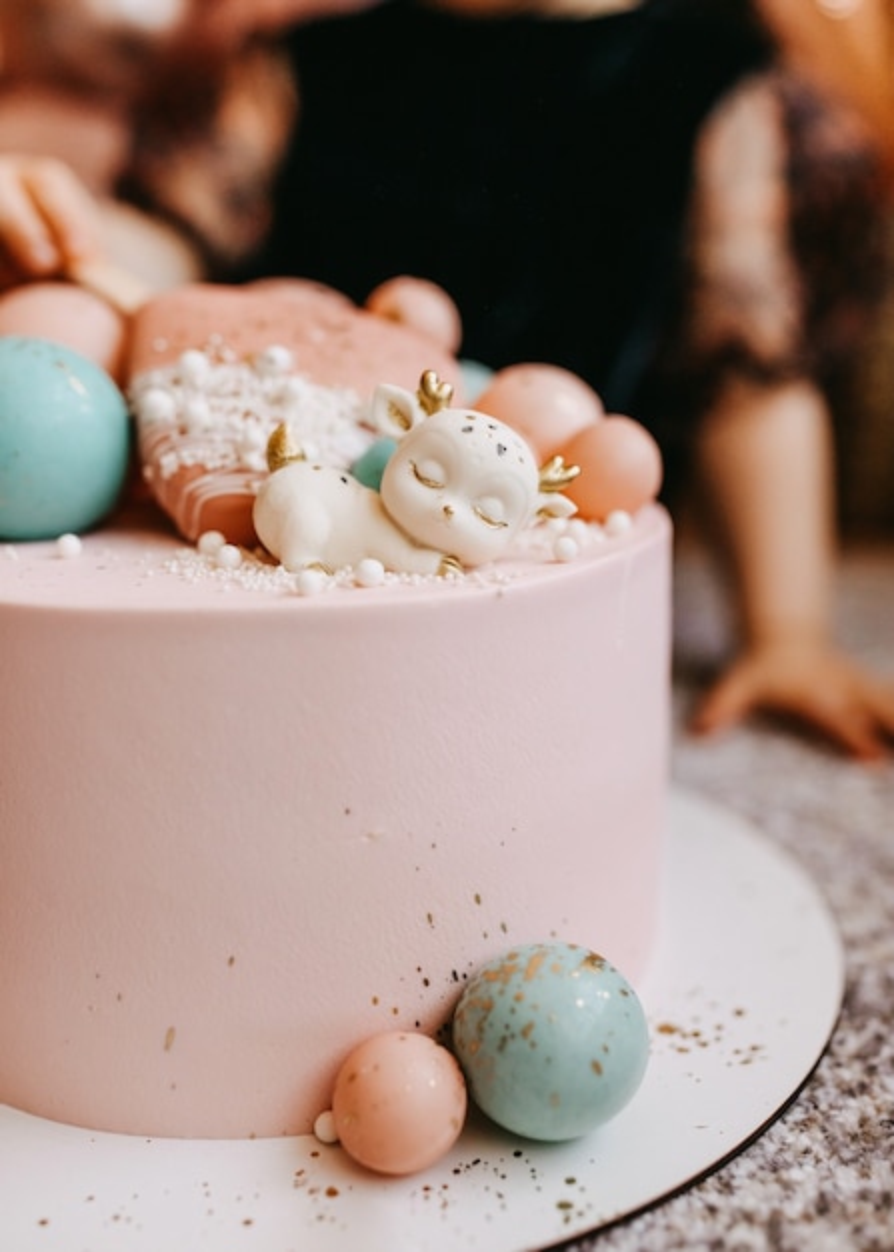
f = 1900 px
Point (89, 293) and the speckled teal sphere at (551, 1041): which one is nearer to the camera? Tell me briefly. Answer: Should be the speckled teal sphere at (551, 1041).
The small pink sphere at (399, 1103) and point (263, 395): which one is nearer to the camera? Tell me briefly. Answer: Should be the small pink sphere at (399, 1103).
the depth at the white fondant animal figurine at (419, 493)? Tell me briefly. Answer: I'd estimate 38.3 centimeters.
